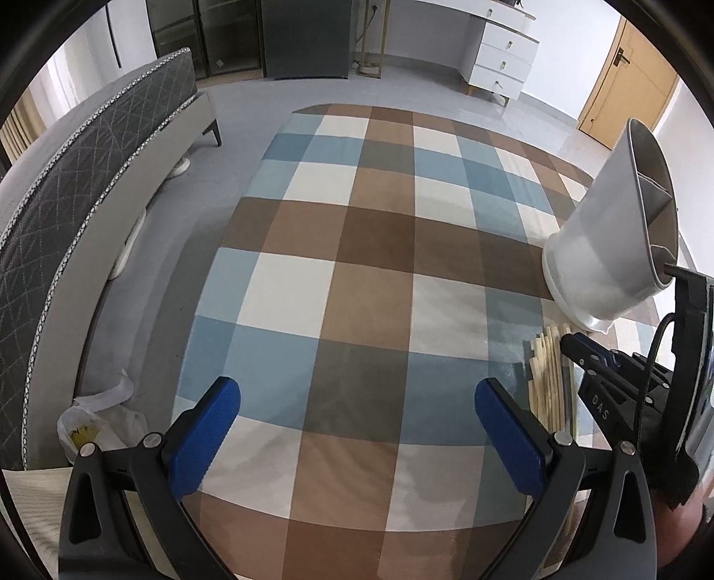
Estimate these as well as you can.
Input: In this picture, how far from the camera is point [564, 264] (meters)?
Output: Approximately 0.185 meters.
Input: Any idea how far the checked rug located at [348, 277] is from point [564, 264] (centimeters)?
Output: About 18.6 centimeters apart.
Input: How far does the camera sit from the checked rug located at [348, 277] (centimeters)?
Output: Approximately 20.8 centimeters.
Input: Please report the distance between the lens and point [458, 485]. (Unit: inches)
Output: 5.8 inches from the camera.
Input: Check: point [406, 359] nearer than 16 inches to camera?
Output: Yes.
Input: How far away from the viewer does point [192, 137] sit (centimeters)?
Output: Somewhere near 62.7 centimeters.
